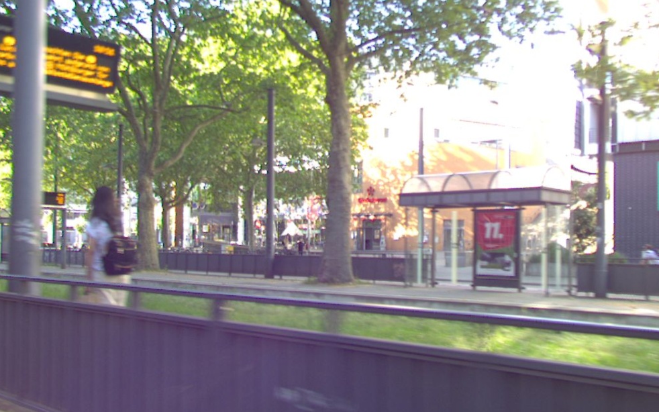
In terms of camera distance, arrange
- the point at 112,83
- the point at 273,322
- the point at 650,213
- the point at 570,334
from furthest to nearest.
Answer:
1. the point at 650,213
2. the point at 273,322
3. the point at 570,334
4. the point at 112,83

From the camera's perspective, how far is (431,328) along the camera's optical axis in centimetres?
1144

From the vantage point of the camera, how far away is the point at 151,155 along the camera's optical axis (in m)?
26.4

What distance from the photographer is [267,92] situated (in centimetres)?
2844

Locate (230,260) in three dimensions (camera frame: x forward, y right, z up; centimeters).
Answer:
(2585, -382, -205)

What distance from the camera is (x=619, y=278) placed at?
16136 mm

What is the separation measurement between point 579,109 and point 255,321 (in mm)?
32072

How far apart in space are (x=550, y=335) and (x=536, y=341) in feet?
1.90

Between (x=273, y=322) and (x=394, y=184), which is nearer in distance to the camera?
(x=273, y=322)

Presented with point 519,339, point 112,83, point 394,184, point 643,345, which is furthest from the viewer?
point 394,184

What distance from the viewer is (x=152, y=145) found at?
1062 inches

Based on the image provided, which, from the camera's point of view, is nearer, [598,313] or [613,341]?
[613,341]

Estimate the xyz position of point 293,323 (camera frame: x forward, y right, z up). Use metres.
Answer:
(11.66, -0.62, -2.00)

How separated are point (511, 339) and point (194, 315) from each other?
21.5 ft

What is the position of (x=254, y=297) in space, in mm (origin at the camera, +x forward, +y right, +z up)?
(17357, -1942, -2319)

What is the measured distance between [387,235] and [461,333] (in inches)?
2264

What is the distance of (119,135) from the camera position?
63360 mm

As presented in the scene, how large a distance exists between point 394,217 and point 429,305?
54.1 metres

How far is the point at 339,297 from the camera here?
15475 millimetres

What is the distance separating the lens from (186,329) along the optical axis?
11.3 meters

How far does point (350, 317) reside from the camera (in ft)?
44.2

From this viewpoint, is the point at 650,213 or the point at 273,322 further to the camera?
the point at 650,213

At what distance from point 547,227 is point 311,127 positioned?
3074 cm
